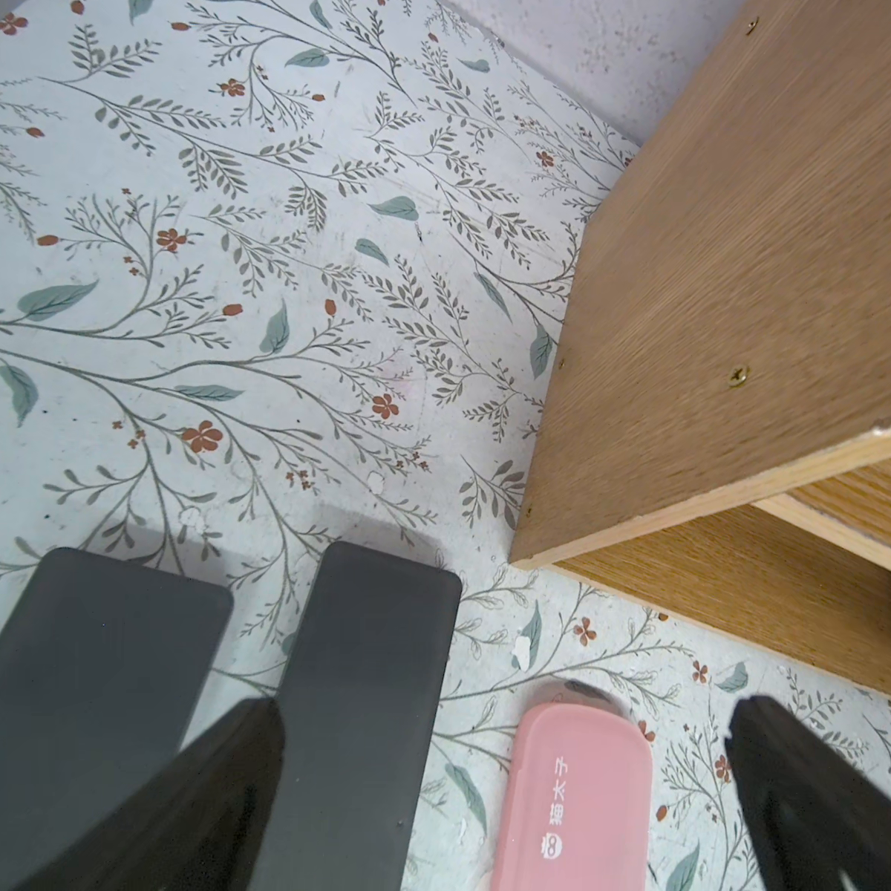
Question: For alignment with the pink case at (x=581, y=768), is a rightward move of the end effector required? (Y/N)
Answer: Y

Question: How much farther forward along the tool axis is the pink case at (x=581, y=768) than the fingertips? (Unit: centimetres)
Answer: around 9.0 cm

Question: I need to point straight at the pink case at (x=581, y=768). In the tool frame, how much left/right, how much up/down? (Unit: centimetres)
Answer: right by 3.0 cm / down by 16.0 cm

